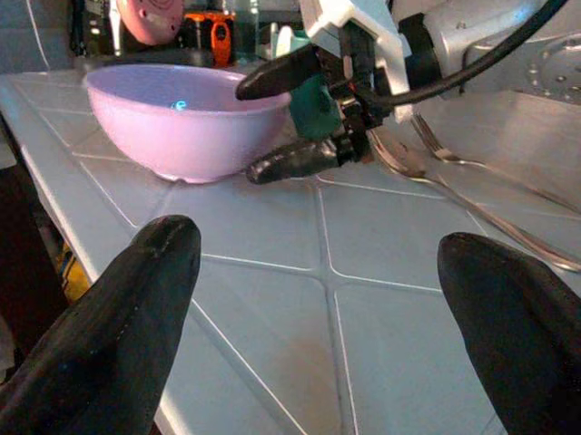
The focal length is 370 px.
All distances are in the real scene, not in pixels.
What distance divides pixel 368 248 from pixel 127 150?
6.56 inches

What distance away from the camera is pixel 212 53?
0.64 metres

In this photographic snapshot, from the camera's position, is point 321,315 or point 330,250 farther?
point 330,250

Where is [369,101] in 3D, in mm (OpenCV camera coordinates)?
(41, -62, 197)

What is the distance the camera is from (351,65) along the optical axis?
0.19 metres

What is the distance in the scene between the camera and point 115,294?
0.06 meters

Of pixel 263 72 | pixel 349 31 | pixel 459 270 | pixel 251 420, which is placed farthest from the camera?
pixel 263 72

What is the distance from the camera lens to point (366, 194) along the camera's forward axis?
0.906ft

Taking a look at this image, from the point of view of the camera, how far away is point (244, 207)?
0.815 ft

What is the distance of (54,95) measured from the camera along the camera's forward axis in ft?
1.48

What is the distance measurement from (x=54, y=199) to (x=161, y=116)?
0.11 m

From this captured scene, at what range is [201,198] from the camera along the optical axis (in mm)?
255

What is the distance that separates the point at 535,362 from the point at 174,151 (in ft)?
0.68

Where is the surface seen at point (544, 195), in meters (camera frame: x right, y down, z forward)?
(0.209, -0.019, 0.304)

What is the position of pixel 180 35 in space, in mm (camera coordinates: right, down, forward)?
(-195, -313, 626)

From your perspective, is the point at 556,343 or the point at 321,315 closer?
the point at 556,343

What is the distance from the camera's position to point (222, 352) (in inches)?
5.99

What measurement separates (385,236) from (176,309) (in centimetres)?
17.5

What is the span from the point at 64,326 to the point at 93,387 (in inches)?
0.47

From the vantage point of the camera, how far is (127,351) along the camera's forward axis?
0.197 feet

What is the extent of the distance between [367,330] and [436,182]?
177mm

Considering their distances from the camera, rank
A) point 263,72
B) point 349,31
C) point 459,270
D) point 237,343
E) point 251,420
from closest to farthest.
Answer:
point 459,270, point 251,420, point 237,343, point 349,31, point 263,72

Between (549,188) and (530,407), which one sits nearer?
(530,407)
